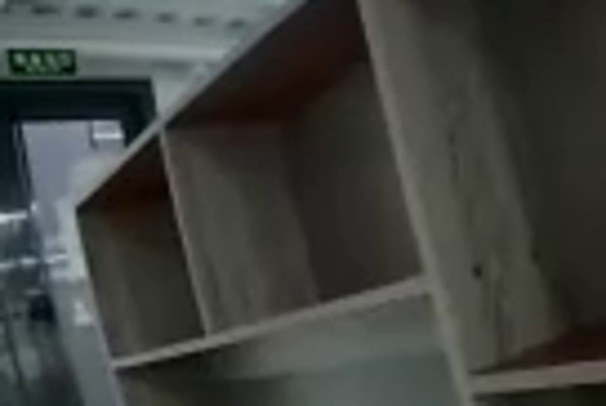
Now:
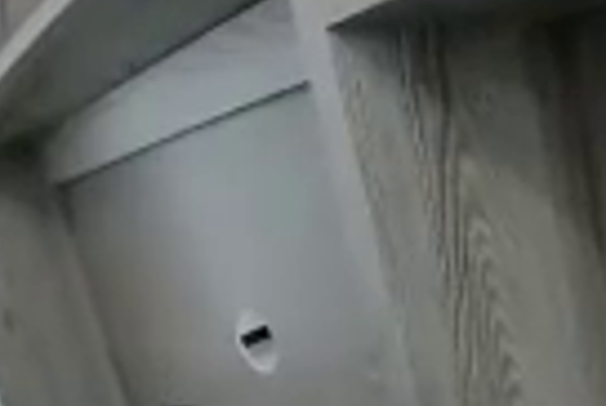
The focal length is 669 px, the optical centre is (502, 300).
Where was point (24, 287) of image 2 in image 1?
out of view
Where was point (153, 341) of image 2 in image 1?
out of view
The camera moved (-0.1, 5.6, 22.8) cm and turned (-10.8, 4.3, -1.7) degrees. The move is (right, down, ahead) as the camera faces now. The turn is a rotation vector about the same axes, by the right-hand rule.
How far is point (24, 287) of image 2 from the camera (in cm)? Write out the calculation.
Match in image 1: out of view, so can't triangulate
Depth by eye ≈ 60.5 cm
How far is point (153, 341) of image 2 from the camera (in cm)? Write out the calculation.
Match in image 1: out of view, so can't triangulate
Depth by eye ≈ 60.1 cm
